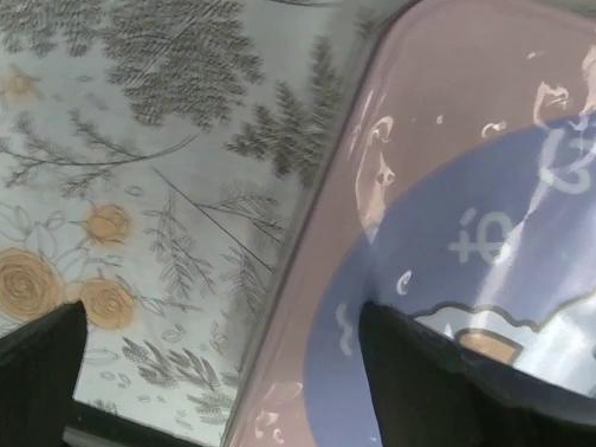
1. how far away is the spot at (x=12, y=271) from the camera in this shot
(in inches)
Depth: 8.7 inches.
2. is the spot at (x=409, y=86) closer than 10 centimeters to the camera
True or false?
false
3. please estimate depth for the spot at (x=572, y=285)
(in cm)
Roughly 15.2 centimeters.
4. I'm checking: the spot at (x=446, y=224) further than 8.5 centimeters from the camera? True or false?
true
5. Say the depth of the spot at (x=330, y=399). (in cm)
Around 16.5 centimeters.
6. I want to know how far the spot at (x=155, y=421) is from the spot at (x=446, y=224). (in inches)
It's about 7.1 inches.
